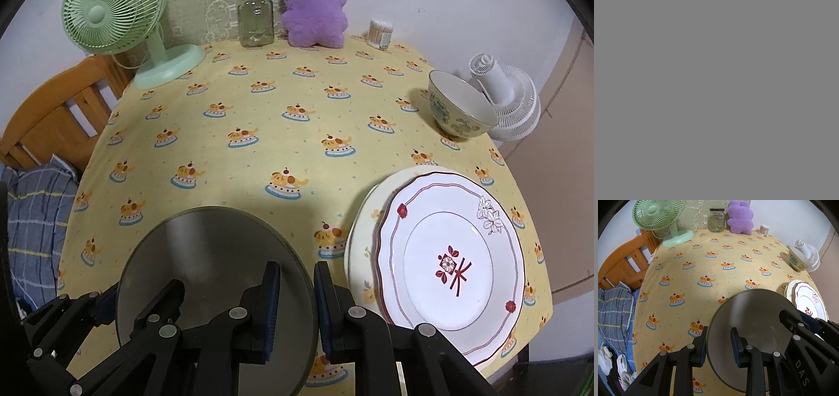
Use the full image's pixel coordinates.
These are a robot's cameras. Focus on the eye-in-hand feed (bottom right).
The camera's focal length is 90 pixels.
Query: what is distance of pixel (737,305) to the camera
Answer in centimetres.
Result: 11.6 cm.
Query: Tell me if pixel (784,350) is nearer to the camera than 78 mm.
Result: No.
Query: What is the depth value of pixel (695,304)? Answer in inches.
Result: 7.6 in.
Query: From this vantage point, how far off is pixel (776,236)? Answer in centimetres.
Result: 46.1 cm.
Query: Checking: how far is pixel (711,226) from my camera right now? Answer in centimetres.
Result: 33.9 cm.
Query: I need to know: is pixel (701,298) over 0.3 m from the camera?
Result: No.
